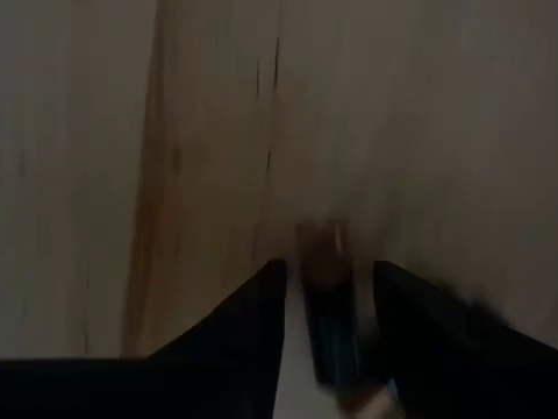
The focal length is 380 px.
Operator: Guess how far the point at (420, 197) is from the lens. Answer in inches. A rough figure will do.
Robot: 4 inches
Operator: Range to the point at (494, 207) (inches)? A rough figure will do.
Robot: 4 inches
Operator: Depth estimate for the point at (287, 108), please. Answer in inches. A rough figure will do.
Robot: 4 inches
